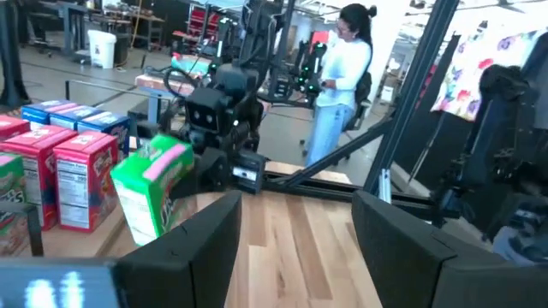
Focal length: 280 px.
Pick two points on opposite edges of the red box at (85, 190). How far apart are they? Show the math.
Actual size ~ 13.7 cm
Opposite edges: (85, 132), (85, 232)
Size in the image = 232 - 132 = 100 px
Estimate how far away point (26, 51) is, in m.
4.393
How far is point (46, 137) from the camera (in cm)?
35.0
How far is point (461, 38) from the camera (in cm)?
296.9
